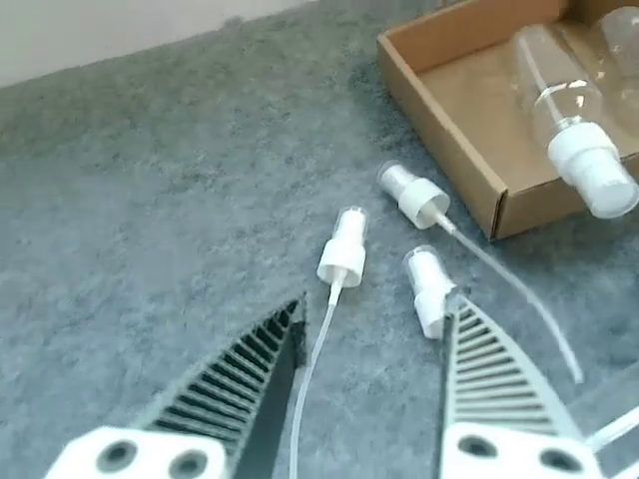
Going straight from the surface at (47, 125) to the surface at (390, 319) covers 350 millimeters.
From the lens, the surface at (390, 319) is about 224 millimeters away.
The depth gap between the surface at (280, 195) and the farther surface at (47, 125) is 104 millimeters.
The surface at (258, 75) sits 380 millimeters from the camera.
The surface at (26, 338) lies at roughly 260 millimeters from the camera.
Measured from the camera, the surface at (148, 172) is 331 millimeters away.
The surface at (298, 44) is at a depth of 398 millimeters.
